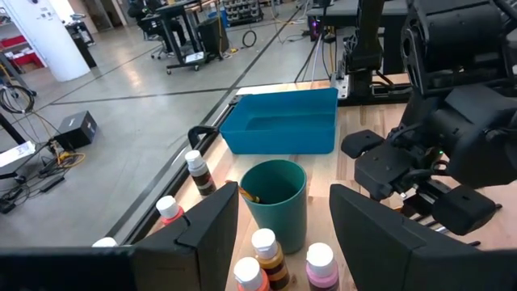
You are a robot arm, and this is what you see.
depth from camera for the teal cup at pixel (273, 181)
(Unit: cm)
about 37.6 cm
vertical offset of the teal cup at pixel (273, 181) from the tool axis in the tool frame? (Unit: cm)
down by 11.8 cm
